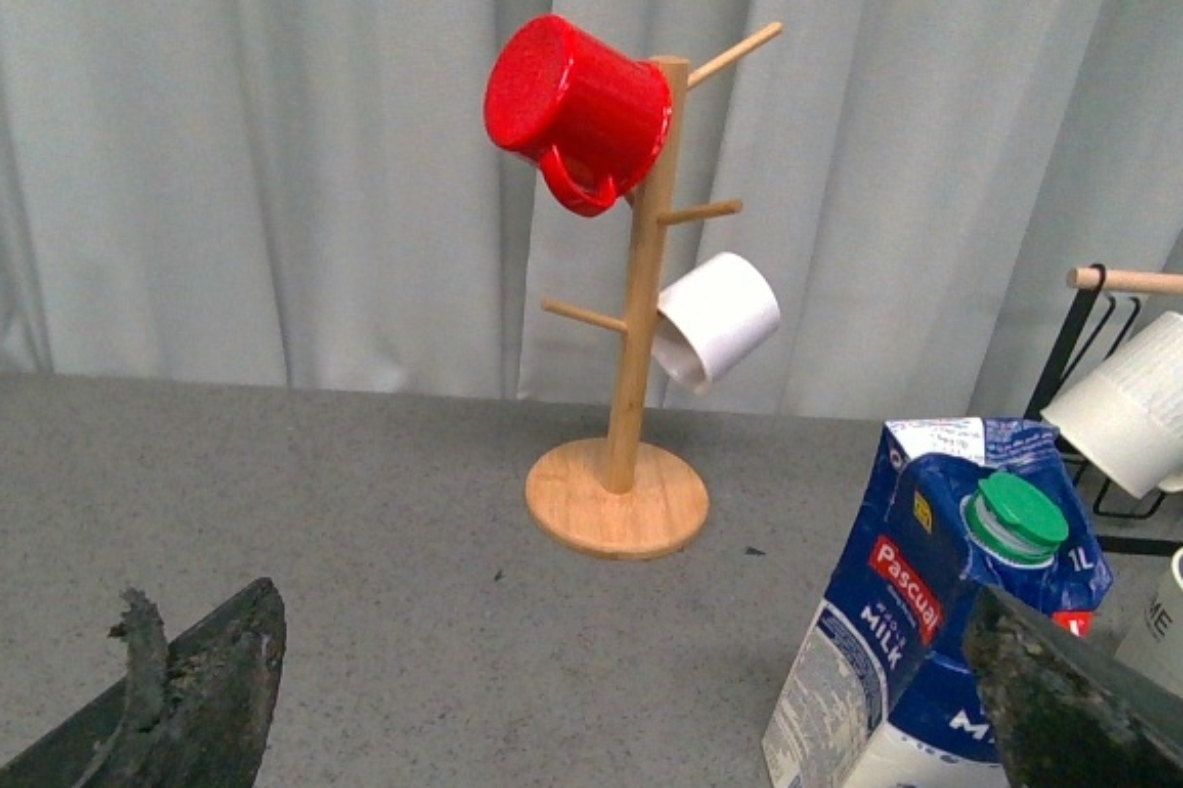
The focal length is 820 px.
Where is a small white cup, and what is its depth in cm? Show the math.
Location: (717, 318)
Opposite edges: (680, 279), (740, 359)
Span in pixels = sqrt((740 - 680)^2 + (359 - 279)^2) = 100 px
Actual span: about 6.3 cm
Distance = focal length * actual span / span in pixels = 820 * 6.3 / 100 = 51.7 cm
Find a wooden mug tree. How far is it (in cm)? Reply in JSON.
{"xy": [623, 469], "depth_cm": 56.1}
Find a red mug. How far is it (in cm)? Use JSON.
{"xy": [574, 101], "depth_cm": 37.4}
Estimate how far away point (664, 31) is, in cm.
54.9
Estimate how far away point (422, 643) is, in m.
0.462
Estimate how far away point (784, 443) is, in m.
0.663
